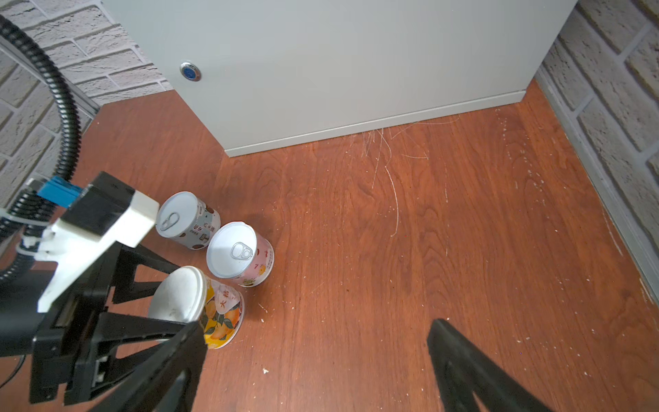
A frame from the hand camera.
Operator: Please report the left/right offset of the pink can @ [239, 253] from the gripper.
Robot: left by 0.100 m
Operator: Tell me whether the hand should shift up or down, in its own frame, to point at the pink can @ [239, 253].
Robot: down
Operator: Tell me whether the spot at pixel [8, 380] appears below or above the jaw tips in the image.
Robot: below
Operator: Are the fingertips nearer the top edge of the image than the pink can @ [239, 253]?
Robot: no
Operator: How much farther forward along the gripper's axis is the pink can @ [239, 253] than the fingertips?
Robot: 0.187 m
